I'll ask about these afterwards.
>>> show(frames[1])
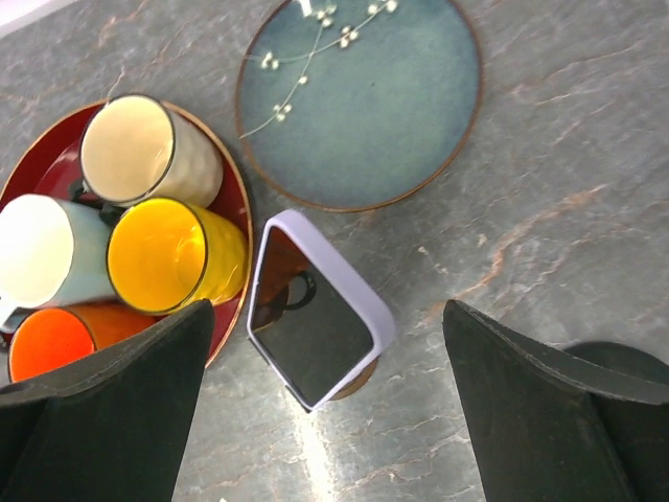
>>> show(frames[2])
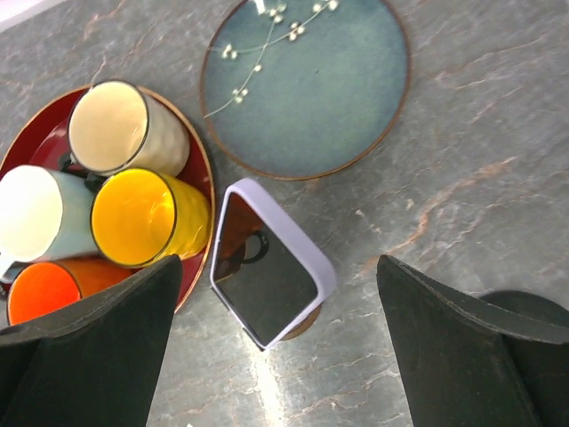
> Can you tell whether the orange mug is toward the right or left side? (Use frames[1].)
left
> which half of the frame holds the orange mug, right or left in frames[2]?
left
